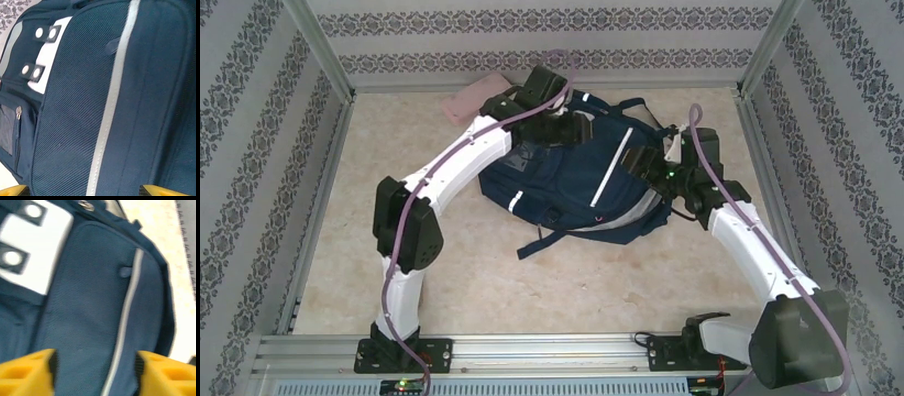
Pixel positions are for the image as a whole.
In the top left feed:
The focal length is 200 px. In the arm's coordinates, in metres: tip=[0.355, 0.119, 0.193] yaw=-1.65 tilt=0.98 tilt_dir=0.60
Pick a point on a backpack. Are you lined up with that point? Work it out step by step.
Backpack: pixel (158, 99)
Spot straight below the gripper: (161, 184)
Error right in the picture ≈ 0.010 m
Error up in the picture ≈ 0.068 m
Picture right, in the arm's axes = (cos(yaw), sin(yaw)) = (cos(-1.65), sin(-1.65)) = (-0.079, -0.997)
Picture up, in the arm's axes = (-sin(yaw), cos(yaw)) = (0.997, -0.079)
Move = error right · picture right + error up · picture up = 0.010 · (-0.079, -0.997) + 0.068 · (0.997, -0.079) = (0.067, -0.015) m
Target = tip + move = (0.355, 0.119) + (0.067, -0.015) = (0.422, 0.104) m
Distance to move = √(0.067² + (-0.015)²) = 0.069 m
Lined up (within 0.02 m)? 0.069 ≥ 0.02, so no
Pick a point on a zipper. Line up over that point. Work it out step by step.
Zipper: pixel (19, 112)
Spot straight below the gripper: (161, 184)
Error right in the picture ≈ -0.195 m
Error up in the picture ≈ 0.097 m
Picture right, in the arm's axes = (cos(yaw), sin(yaw)) = (cos(-1.65), sin(-1.65)) = (-0.079, -0.997)
Picture up, in the arm's axes = (-sin(yaw), cos(yaw)) = (0.997, -0.079)
Move = error right · picture right + error up · picture up = -0.195 · (-0.079, -0.997) + 0.097 · (0.997, -0.079) = (0.112, 0.187) m
Target = tip + move = (0.355, 0.119) + (0.112, 0.187) = (0.467, 0.306) m
Distance to move = √(0.112² + 0.187²) = 0.218 m
Lined up before moving (within 0.02 m)? 0.218 ≥ 0.02, so no
